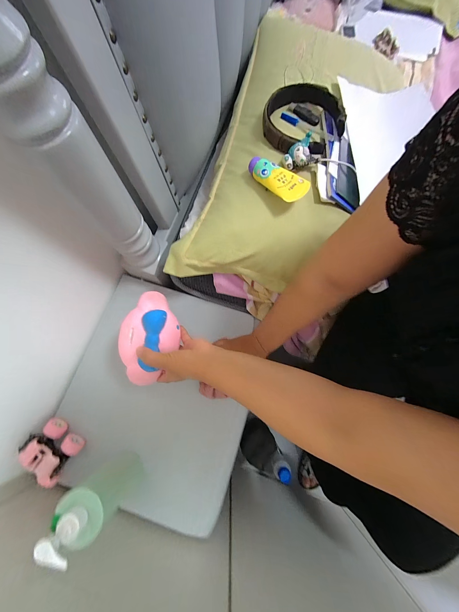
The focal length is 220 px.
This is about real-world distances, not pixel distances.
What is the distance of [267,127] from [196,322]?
16.57 inches

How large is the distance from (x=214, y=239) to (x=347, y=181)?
0.28 m

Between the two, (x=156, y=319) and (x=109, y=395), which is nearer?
(x=156, y=319)

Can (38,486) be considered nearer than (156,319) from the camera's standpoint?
No

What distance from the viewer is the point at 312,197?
40.1cm

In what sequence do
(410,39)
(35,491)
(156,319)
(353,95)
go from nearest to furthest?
(156,319) → (35,491) → (353,95) → (410,39)

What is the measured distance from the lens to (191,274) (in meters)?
0.44

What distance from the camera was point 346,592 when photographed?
46.3 centimetres

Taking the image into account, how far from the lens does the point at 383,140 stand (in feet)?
1.93

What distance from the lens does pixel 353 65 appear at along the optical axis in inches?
21.71

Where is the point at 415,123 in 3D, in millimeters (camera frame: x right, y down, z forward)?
(469, -460, 560)

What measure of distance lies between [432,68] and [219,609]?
1.39 m

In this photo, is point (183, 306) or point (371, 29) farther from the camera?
point (371, 29)

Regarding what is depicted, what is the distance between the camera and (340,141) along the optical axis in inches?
16.67

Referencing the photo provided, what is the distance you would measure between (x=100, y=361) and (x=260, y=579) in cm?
54.1

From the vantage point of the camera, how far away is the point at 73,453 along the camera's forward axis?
0.43 metres

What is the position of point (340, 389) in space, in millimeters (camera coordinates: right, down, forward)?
(142, 107, 284)

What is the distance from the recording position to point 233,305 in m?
0.54

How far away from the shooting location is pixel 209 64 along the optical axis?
0.62 m

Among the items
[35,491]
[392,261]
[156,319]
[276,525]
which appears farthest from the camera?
[276,525]

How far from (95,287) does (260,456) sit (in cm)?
77.2

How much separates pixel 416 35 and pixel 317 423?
1168 millimetres

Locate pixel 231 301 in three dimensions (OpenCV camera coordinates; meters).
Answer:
(0.004, -0.012, 0.535)
